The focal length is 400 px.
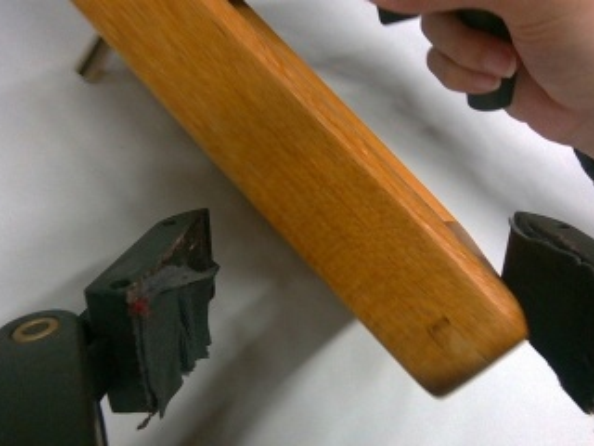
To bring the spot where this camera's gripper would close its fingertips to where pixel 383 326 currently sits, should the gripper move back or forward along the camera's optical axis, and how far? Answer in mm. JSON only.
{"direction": "back", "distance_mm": 28}

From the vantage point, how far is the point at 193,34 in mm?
90

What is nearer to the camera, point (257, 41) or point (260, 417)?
point (257, 41)

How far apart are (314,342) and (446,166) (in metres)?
0.135

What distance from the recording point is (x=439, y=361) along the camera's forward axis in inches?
3.23

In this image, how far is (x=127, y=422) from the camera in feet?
0.349

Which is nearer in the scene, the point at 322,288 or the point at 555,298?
the point at 555,298

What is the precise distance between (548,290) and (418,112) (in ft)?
0.587

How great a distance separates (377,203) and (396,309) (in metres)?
0.023

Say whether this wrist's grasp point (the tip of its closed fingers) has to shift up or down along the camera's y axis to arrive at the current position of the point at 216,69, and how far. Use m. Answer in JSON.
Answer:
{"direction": "up", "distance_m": 0.041}

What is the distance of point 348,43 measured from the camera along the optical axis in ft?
0.809

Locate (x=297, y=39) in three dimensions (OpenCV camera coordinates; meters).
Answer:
(0.001, -0.104, 0.229)

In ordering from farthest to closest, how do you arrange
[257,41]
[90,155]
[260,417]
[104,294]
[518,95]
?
[518,95], [90,155], [260,417], [257,41], [104,294]

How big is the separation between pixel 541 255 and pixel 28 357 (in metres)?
0.094

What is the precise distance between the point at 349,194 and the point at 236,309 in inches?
2.84

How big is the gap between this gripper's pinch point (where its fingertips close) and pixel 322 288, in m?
0.046

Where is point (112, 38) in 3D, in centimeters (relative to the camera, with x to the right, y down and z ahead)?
(-5.3, -5.3, 11.8)

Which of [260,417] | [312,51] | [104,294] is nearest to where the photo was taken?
[104,294]

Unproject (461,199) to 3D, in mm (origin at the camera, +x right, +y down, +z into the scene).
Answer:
(89, -13, 213)

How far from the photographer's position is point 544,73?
0.154 meters

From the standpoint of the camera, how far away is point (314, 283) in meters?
0.155

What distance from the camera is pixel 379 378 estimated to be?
14.5cm

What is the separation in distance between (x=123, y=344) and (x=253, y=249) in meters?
0.086

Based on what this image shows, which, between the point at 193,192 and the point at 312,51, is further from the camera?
the point at 312,51

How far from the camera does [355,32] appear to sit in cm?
25.7

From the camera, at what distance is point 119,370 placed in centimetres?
7.0

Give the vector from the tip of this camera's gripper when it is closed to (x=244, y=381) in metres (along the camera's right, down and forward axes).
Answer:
(-0.033, 0.042, 0.015)
